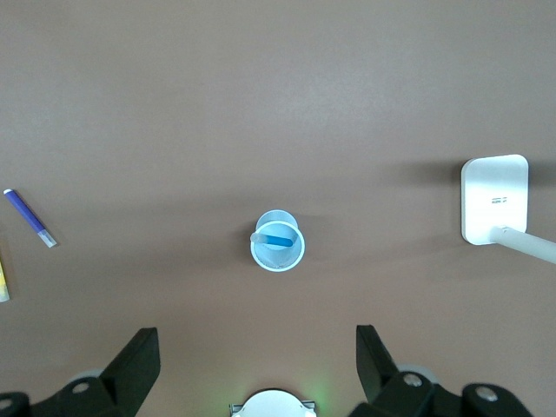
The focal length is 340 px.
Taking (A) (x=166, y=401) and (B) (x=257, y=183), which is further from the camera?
(A) (x=166, y=401)

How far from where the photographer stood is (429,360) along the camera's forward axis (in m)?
0.722

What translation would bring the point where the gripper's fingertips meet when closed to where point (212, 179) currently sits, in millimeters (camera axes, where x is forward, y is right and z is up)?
(475, -118, 118)

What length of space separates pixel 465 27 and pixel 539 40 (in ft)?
0.445

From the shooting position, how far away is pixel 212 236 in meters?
0.662

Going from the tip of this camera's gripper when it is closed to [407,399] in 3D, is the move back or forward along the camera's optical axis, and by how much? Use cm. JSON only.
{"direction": "back", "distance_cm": 6.9}

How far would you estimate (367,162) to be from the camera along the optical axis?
634 millimetres

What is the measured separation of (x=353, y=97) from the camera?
2.000 ft

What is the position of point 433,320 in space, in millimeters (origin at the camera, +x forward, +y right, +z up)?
(702, 321, -232)

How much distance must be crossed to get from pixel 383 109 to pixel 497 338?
543 millimetres

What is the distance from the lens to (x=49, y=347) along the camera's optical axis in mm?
710

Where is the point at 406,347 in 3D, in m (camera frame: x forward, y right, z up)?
(0.714, 0.270, -0.295)

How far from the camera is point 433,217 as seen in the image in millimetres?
656

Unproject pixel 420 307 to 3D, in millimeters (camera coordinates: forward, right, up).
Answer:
(695, 291, -204)

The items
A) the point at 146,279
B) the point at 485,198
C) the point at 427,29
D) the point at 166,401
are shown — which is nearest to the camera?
the point at 427,29

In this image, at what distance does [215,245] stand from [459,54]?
1.878ft

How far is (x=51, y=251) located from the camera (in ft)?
2.185

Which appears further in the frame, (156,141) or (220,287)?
(220,287)

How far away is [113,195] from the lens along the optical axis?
2.113ft

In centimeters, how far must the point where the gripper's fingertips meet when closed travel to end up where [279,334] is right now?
58.0

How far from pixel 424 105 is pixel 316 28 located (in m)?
0.239

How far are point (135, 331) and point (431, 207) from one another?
2.152 feet

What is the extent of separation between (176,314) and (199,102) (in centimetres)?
42.9

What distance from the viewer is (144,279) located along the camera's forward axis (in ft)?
2.229

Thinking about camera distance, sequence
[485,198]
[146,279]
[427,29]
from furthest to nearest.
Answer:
1. [146,279]
2. [485,198]
3. [427,29]

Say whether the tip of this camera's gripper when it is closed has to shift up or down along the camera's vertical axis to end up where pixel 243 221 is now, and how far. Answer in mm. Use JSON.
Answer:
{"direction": "up", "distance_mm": 36}

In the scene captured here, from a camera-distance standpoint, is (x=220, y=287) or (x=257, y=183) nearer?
(x=257, y=183)
